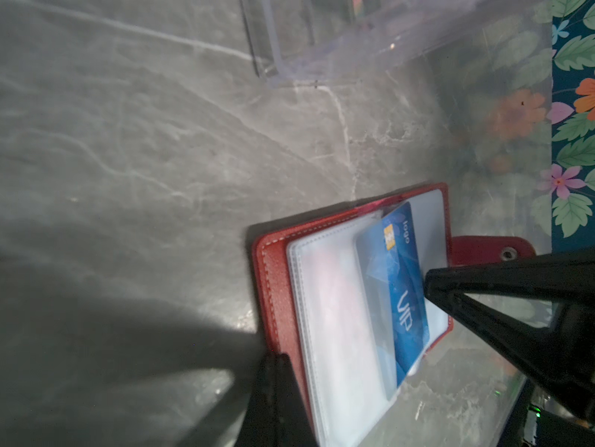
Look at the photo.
1. What depth would a depth sensor at the camera report for the spot at pixel column 452, row 298?
0.147 meters
2. What depth would a depth sensor at the camera report for the spot at pixel column 555, row 334?
0.122 meters
3. What depth would a depth sensor at the camera report for the spot at pixel column 343, row 267?
0.110 meters
4. What depth would a depth sensor at the camera report for the spot at pixel column 141, row 295?
0.071 meters
5. What depth would a depth sensor at the camera report for the spot at pixel column 450, row 419?
0.217 meters
6. What depth would a depth sensor at the camera report for the spot at pixel column 473, row 193?
0.237 meters
